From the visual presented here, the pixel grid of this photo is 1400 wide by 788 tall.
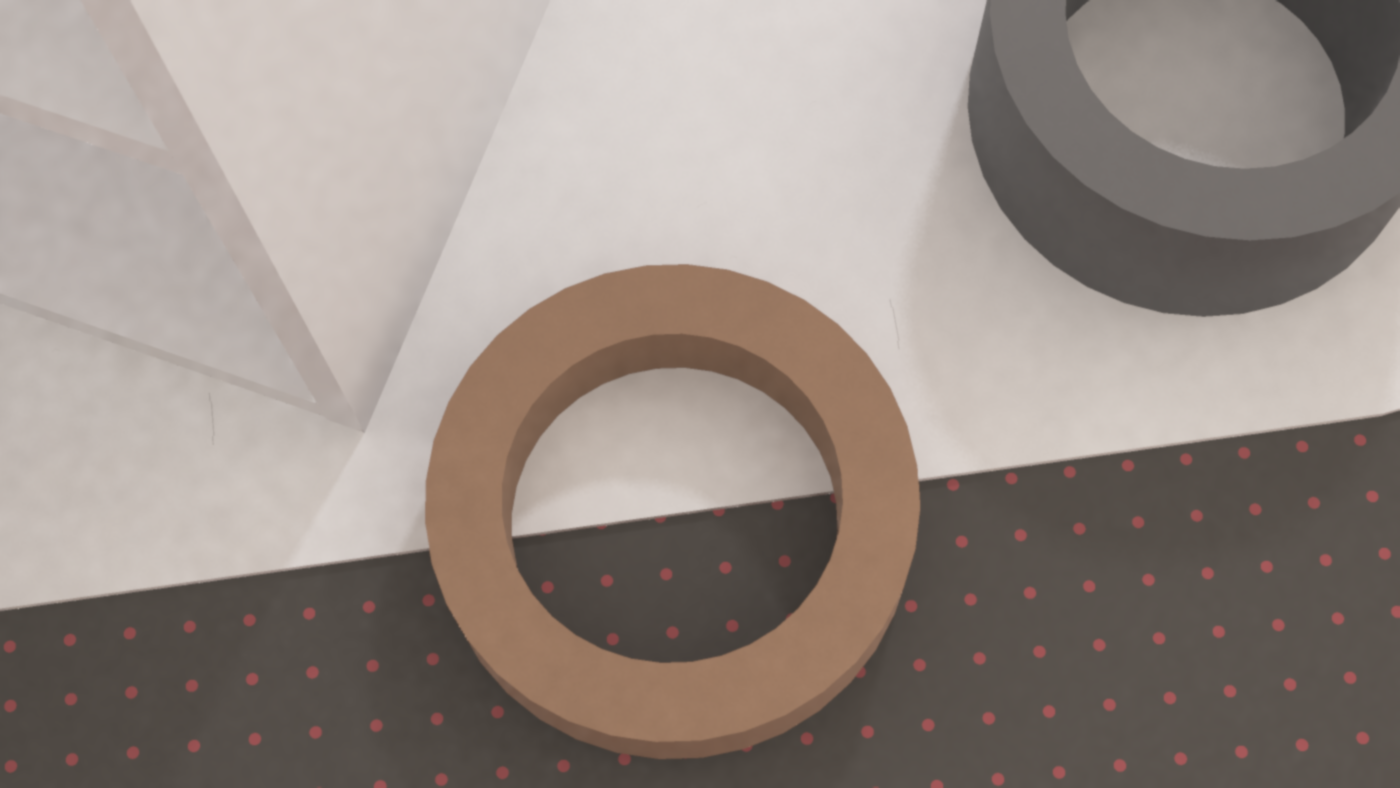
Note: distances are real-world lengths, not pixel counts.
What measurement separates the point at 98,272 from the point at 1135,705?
0.862 ft

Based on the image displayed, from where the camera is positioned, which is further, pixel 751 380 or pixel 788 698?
pixel 751 380

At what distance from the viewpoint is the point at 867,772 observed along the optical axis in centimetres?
48.3

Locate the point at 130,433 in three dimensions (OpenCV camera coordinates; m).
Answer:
(-0.135, 0.009, 0.508)

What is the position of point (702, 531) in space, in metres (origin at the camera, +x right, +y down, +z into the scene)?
(0.001, 0.032, 0.501)

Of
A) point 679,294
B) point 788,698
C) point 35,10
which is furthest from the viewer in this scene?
point 679,294

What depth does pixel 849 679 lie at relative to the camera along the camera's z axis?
0.481 meters

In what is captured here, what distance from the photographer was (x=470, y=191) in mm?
527

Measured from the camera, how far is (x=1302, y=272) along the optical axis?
49.5cm

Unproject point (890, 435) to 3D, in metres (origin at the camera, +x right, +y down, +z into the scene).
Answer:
(0.043, 0.009, 0.481)

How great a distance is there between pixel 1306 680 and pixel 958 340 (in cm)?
11.2

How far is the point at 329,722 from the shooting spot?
48.8 cm

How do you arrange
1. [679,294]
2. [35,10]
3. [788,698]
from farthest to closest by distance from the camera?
1. [679,294]
2. [788,698]
3. [35,10]

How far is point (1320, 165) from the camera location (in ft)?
1.555

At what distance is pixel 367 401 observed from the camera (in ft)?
1.644

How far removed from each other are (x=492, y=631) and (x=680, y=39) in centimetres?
16.3

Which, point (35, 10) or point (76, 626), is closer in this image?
point (35, 10)

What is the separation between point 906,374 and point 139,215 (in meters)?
0.188

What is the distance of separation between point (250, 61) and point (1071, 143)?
0.196 metres

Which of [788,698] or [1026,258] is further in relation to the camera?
[1026,258]

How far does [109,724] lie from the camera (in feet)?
1.603

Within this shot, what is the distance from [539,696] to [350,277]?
99mm

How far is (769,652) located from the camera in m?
0.466
